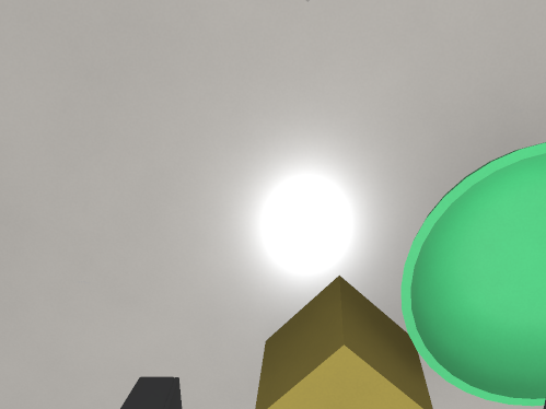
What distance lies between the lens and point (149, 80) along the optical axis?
0.532ft

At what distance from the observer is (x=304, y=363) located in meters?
0.16

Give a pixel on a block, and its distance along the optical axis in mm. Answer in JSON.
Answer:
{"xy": [341, 382], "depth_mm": 152}

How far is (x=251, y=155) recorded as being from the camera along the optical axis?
0.17 m

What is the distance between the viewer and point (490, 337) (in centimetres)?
17.9

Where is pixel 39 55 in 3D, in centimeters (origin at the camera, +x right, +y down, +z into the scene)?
(-6.8, -4.4, 16.2)

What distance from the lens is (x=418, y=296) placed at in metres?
0.17

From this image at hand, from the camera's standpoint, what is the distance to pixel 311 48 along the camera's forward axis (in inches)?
6.07

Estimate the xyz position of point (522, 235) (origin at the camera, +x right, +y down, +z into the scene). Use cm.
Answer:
(8.1, 1.0, 16.7)

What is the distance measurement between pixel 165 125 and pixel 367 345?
3.60 inches

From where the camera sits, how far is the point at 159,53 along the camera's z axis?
6.25 inches

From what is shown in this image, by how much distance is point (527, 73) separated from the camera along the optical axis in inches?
5.96
